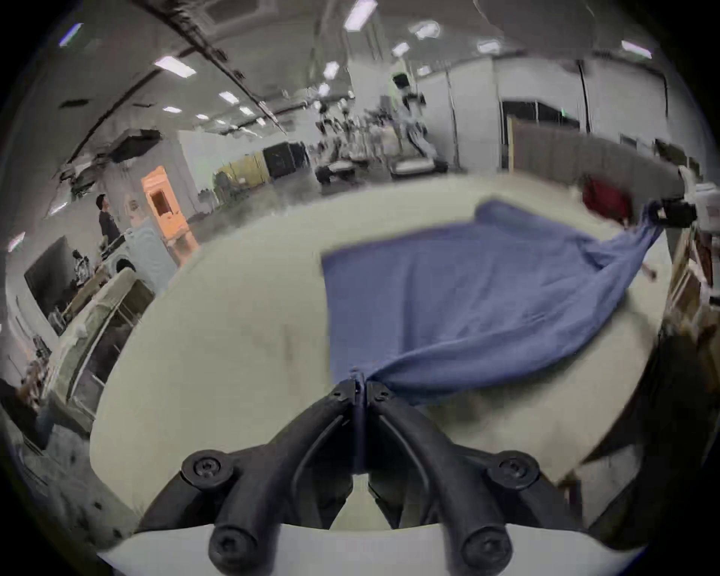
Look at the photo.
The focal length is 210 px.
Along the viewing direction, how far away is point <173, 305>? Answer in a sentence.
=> Point <173, 305> sits 0.472 meters from the camera.
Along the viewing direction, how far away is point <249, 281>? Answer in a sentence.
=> Point <249, 281> sits 0.448 meters from the camera.
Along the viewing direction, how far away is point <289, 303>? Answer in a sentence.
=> Point <289, 303> sits 0.352 meters from the camera.
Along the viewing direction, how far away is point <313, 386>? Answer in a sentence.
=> Point <313, 386> sits 0.226 meters from the camera.
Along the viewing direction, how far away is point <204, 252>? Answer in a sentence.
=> Point <204, 252> sits 0.733 meters from the camera.
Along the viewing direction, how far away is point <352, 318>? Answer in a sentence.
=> Point <352, 318> sits 0.289 meters from the camera.
